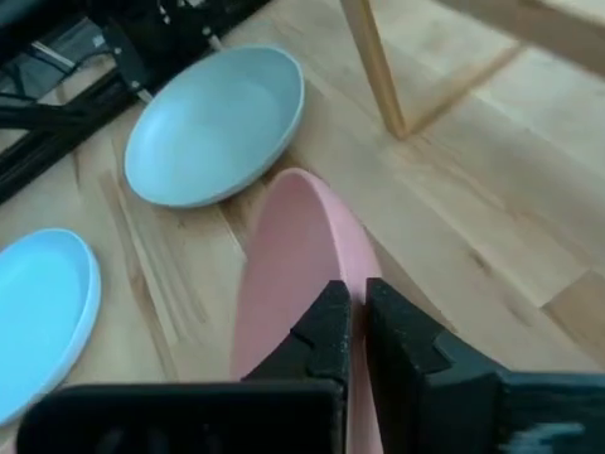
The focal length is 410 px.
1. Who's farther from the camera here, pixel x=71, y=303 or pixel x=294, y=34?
pixel x=294, y=34
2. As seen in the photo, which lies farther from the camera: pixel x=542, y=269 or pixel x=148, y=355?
pixel x=148, y=355
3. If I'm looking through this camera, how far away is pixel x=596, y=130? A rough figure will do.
0.27 m
